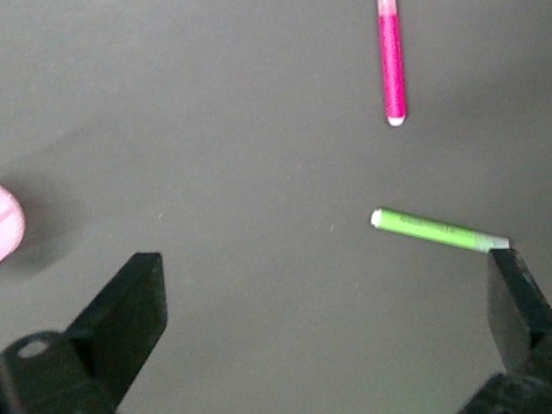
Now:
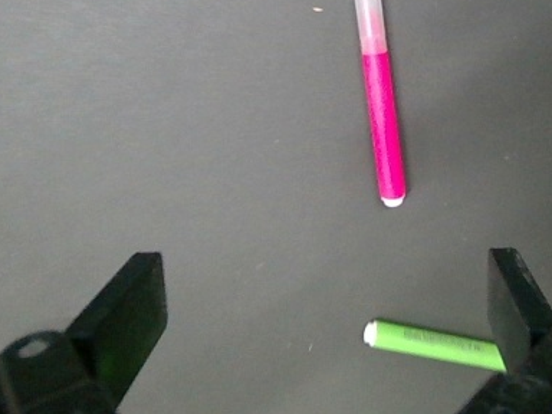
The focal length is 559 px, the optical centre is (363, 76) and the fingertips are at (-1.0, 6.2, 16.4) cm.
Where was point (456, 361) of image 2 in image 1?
[436, 240]
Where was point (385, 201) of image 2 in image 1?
[391, 122]
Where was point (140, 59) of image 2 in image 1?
[219, 14]
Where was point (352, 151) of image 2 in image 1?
[369, 83]
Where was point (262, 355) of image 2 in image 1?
[296, 233]
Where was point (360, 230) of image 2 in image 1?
[371, 142]
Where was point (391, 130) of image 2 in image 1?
[397, 70]
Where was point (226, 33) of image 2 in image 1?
out of view
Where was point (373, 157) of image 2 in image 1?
[383, 89]
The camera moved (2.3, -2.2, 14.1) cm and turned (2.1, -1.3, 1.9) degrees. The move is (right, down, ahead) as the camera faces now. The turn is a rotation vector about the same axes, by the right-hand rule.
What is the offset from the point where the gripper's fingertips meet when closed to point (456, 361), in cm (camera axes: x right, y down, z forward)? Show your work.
In image 1: (436, 240)
Lens distortion: small
With the camera's turn undone = (436, 240) rotated by (-2.1, 1.3, -1.9) degrees = (456, 260)
Shift in y = 260 - 361 = -101 px
Pixels from centre = 260 - 76 = 184 px
Depth = (focal length * move down - pixels from centre * move ahead) / shift = (559 * (-2.2) - 184 * 14.1) / (-101) = (-1229.8 - 2594.4) / (-101) = -3824.2 / (-101) = 37.9 cm
Right of the camera = (x - centre x) * depth / focal length = (456 - 363) * 37.9 / 559 = 6.3 cm
Down from the camera = (y - centre y) * depth / focal length = (361 - 76) * 37.9 / 559 = 19.3 cm
Offset = (right, down, depth) - fingertips = (6.3, 19.3, 37.9) - (-1.0, 6.2, 16.4) = (7.3, 13.1, 21.5) cm
Between the fingers? no
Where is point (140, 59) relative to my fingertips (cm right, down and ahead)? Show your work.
In image 1: (219, 14)
Lens distortion: small
With the camera's turn undone = (219, 14) rotated by (-2.1, 1.3, -1.9) degrees = (231, 39)
Shift in x = 231 - 140 = 91 px
Pixels from centre = 231 - 363 = -132 px
Depth = (focal length * move right - pixels from centre * move ahead) / shift = (559 * 2.3 - (-132) * 14.1) / 91 = (1285.7 - (-1861.2)) / 91 = 3146.9 / 91 = 34.6 cm
Right of the camera = (x - centre x) * depth / focal length = (140 - 363) * 34.6 / 559 = -13.8 cm
Down from the camera = (y - centre y) * depth / focal length = (59 - 76) * 34.6 / 559 = -1.1 cm
Offset = (right, down, depth) - fingertips = (-13.8, -1.1, 34.6) - (-1.0, 6.2, 16.4) = (-12.8, -7.3, 18.2) cm
Between the fingers? no
